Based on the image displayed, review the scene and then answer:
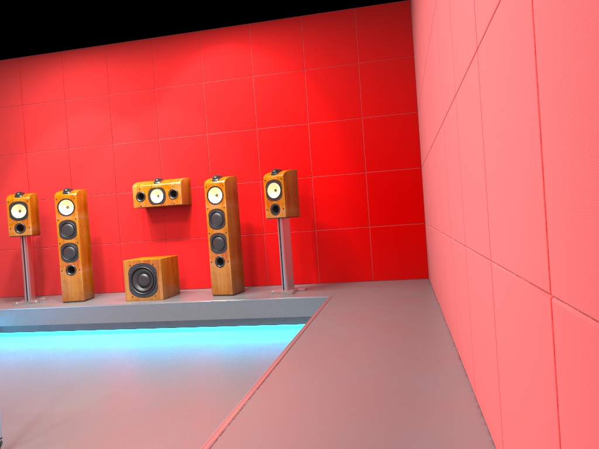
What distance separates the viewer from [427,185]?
3.78m

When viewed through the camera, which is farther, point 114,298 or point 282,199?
point 114,298

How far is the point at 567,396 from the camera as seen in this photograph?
2.25 ft

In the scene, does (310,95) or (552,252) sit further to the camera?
(310,95)

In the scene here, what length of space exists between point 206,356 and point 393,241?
81.3 inches

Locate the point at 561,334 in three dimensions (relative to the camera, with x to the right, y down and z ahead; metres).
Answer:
(0.35, 0.15, 0.69)

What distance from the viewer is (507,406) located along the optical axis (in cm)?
113

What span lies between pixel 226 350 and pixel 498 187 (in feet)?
9.34

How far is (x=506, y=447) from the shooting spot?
1184 mm

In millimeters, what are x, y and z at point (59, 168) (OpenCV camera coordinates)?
(-2469, -582, 5347)

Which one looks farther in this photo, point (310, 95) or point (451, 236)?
point (310, 95)

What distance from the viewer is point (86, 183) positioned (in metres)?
5.29

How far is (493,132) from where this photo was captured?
108 centimetres

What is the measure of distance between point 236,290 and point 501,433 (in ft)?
11.3

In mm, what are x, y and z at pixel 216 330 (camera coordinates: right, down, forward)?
(-686, 875, 4297)

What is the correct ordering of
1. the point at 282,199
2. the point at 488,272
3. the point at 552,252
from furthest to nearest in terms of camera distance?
the point at 282,199 → the point at 488,272 → the point at 552,252

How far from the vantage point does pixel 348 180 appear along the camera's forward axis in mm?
4778

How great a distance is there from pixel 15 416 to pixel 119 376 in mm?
650

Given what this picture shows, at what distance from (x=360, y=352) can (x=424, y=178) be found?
2.17m

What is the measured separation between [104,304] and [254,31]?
2850mm

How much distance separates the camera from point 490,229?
47.2 inches

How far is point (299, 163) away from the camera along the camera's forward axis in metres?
4.86

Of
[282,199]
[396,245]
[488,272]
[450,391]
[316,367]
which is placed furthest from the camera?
[396,245]
